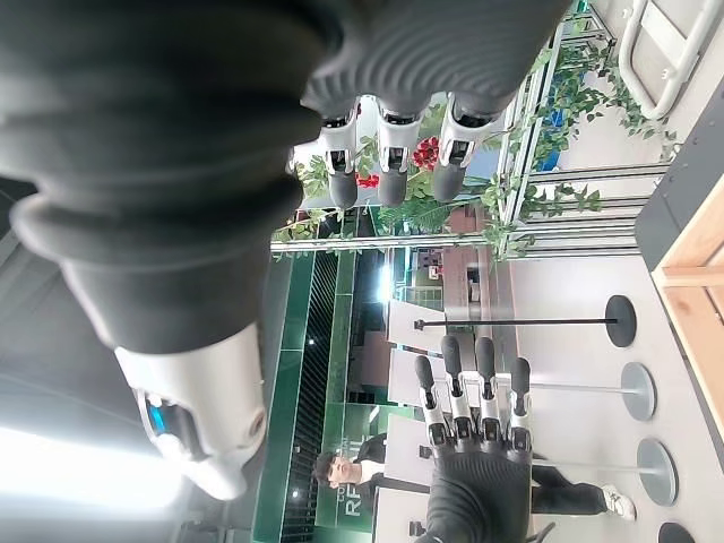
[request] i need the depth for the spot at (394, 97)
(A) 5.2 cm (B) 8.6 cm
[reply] B
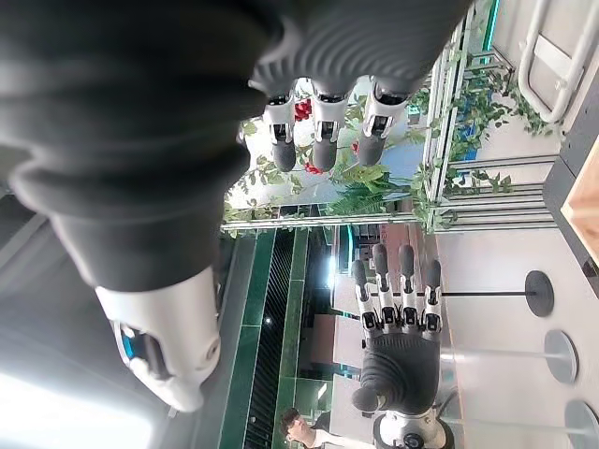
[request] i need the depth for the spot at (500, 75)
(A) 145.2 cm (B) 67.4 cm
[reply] A
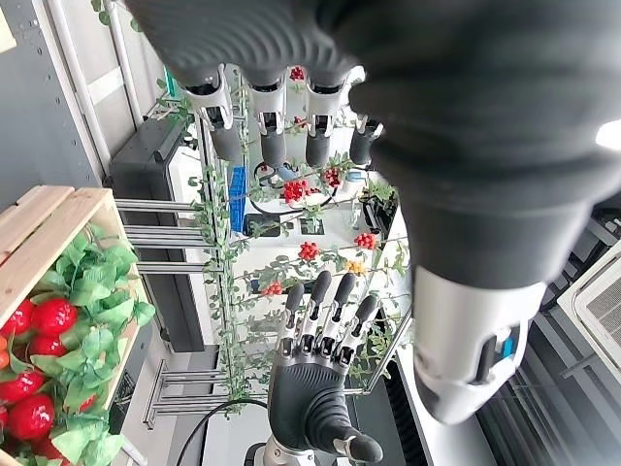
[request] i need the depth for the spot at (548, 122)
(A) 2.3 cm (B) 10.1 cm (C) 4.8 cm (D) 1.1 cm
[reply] C
